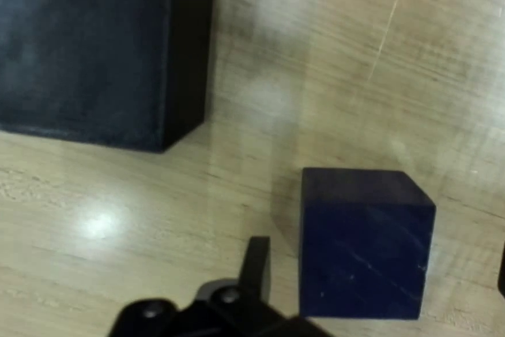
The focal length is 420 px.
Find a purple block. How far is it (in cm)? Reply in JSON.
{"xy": [366, 262], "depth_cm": 16.2}
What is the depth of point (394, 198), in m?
0.162
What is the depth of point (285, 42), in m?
0.185
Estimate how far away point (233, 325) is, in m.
0.101
